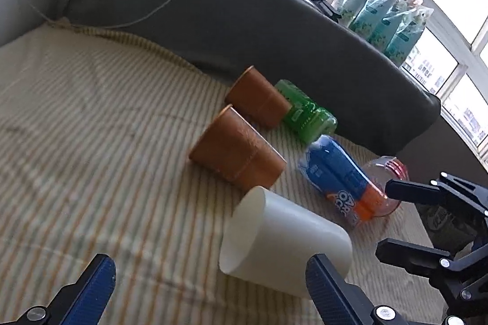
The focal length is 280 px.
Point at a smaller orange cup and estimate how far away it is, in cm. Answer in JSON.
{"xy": [258, 103], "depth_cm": 37.5}
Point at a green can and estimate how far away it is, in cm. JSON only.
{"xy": [305, 112], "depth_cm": 40.2}
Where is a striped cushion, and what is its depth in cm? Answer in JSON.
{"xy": [38, 163], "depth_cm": 21.7}
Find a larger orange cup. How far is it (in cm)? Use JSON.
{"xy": [236, 150], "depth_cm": 27.0}
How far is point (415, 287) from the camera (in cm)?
30.5
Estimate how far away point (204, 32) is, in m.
0.447
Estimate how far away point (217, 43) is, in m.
0.461
